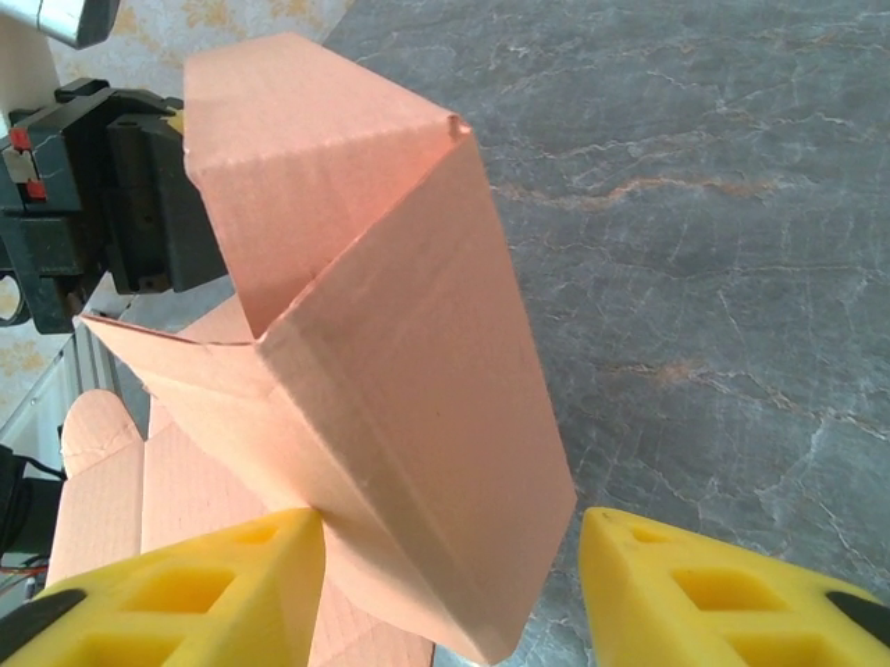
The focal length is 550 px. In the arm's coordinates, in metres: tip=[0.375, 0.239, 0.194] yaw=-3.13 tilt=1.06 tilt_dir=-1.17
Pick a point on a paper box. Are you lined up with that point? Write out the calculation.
Paper box: pixel (381, 402)
Where the gripper would land if lowered straight down: (452, 533)
Gap right in the picture ≈ 0.008 m (as if seen from straight overhead; perspective puts the point's pixel left of the landing spot)
Gap up in the picture ≈ 0.014 m
Picture right, in the arm's axes = (cos(yaw), sin(yaw)) = (cos(-3.13), sin(-3.13)) = (-1.000, -0.012)
Picture up, in the arm's axes = (-sin(yaw), cos(yaw)) = (0.012, -1.000)
Move = gap right · picture right + gap up · picture up = 0.008 · (-1.000, -0.012) + 0.014 · (0.012, -1.000) = (-0.008, -0.014) m
Goal = tip + move = (0.375, 0.239) + (-0.008, -0.014) = (0.367, 0.225) m
Length of the move = √((-0.008)² + (-0.014)²) = 0.016 m
Lined up (within 0.02 m)? 0.016 < 0.02, so yes
